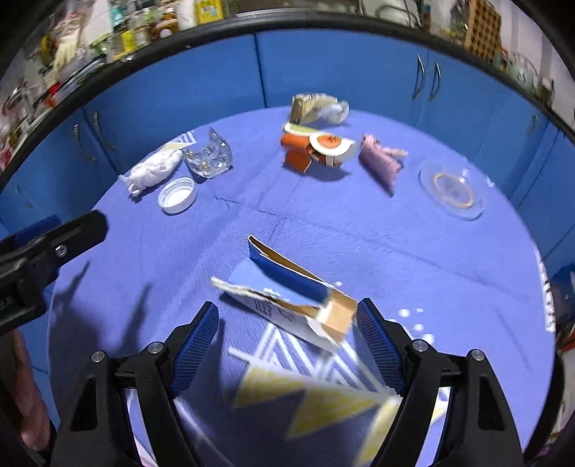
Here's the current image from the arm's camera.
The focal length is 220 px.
Between the spot at <288, 394> and the spot at <454, 115>, the one more in the foreground is the spot at <288, 394>.
The depth of the spot at <199, 215> is 19 cm.
With the spot at <102, 290> set to zero depth, the spot at <152, 157> sits at 7 cm.
